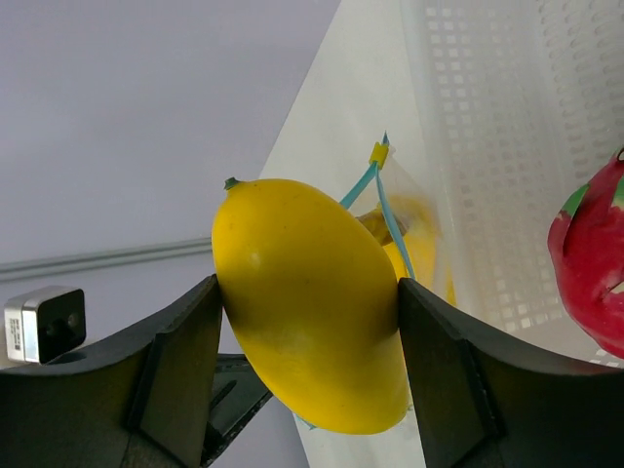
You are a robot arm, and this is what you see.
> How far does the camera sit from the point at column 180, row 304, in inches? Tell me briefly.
The point at column 180, row 304 is at a depth of 4.5 inches.
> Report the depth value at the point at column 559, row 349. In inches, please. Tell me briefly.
From the viewpoint of this photo, the point at column 559, row 349 is 11.0 inches away.
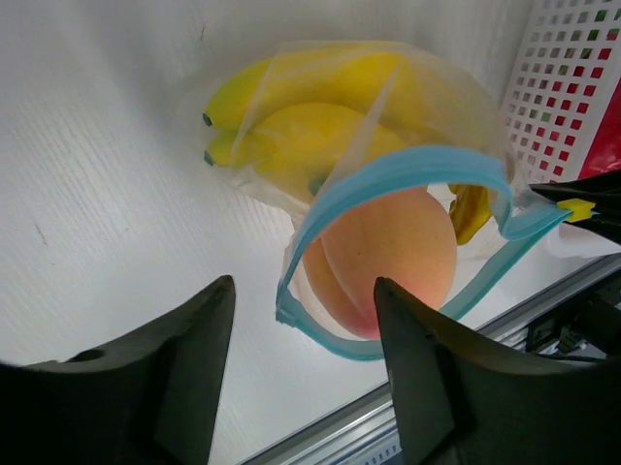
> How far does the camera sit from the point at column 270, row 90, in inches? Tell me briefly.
The point at column 270, row 90 is at a depth of 7.8 inches.
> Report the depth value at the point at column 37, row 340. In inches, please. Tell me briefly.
From the viewpoint of this photo, the point at column 37, row 340 is 10.1 inches away.
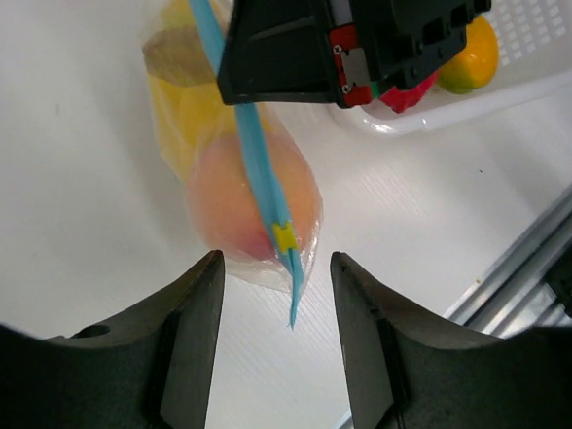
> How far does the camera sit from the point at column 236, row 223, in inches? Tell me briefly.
The point at column 236, row 223 is at a depth of 7.5 inches.
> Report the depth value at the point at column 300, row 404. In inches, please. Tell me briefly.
From the viewpoint of this photo, the point at column 300, row 404 is 14.1 inches away.
